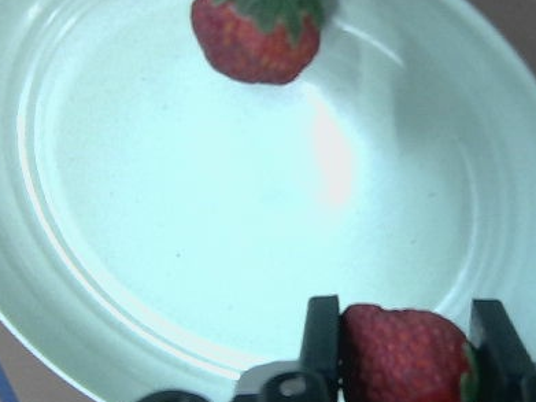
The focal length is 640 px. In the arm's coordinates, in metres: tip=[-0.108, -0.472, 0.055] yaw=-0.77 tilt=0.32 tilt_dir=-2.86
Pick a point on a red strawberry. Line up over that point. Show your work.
Red strawberry: at (407, 362)
Going straight down, the gripper lands at: (408, 334)
Gap right in the picture ≈ 0.002 m
Gap up in the picture ≈ 0.012 m (measured in the arm's xy plane; from this camera angle, the point appears below the landing spot)
Picture right, in the arm's axes = (cos(yaw), sin(yaw)) = (cos(-0.77), sin(-0.77)) = (0.718, -0.696)
Picture up, in the arm's axes = (-sin(yaw), cos(yaw)) = (0.696, 0.718)
Move = gap right * picture right + gap up * picture up = 0.002 * (0.718, -0.696) + 0.012 * (0.696, 0.718) = (0.010, 0.007) m
New position = tip + move = (-0.108, -0.472) + (0.010, 0.007) = (-0.098, -0.465) m
Distance to move = sqrt(0.010^2 + 0.007^2) = 0.012 m
Already lined up (within 0.02 m)? 0.012 < 0.02, so yes
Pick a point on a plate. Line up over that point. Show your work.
Plate: at (148, 211)
Going straight down, the gripper lands at: (408, 334)
Gap right in the picture ≈ -0.093 m
Gap up in the picture ≈ 0.001 m
Picture right, in the arm's axes = (cos(yaw), sin(yaw)) = (cos(-0.77), sin(-0.77)) = (0.718, -0.696)
Picture up, in the arm's axes = (-sin(yaw), cos(yaw)) = (0.696, 0.718)
Move = gap right * picture right + gap up * picture up = -0.093 * (0.718, -0.696) + 0.001 * (0.696, 0.718) = (-0.066, 0.065) m
New position = tip + move = (-0.108, -0.472) + (-0.066, 0.065) = (-0.174, -0.407) m
Distance to move = sqrt((-0.066)^2 + 0.065^2) = 0.093 m
Already lined up (within 0.02 m)? 0.093 >= 0.02, so no
